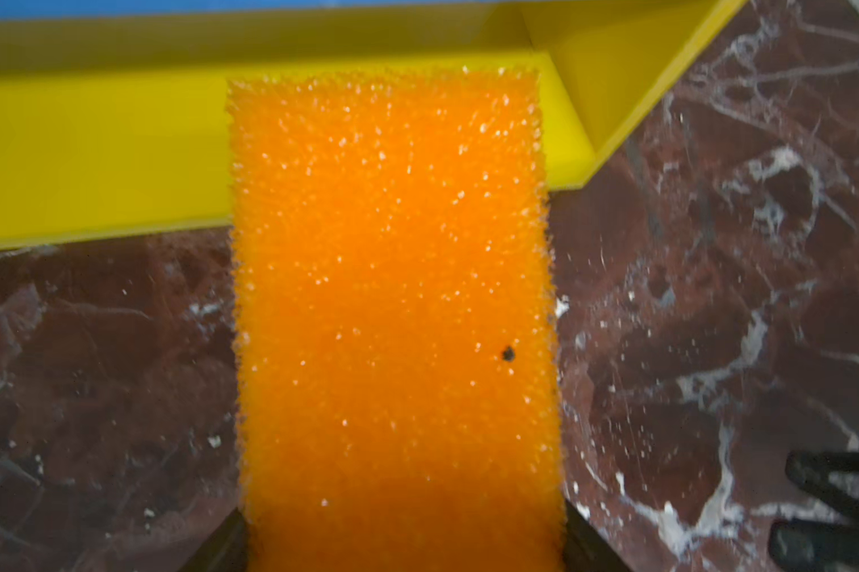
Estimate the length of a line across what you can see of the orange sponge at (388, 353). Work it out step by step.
Real size ~ 6.6 cm
Opposite edges: (238, 359), (555, 348)
Size in the image = sqrt((555 - 238)**2 + (359 - 348)**2) = 317 px
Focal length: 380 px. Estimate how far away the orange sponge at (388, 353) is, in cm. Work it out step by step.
Distance from the camera = focal length * real size / size in the image = 380 * 6.6 / 317 = 7.9 cm
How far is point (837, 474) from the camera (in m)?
0.191
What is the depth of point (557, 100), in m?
0.251
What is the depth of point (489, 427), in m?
0.079
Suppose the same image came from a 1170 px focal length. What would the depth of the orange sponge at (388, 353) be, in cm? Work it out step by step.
Distance from the camera = focal length * real size / size in the image = 1170 * 6.6 / 317 = 24.4 cm
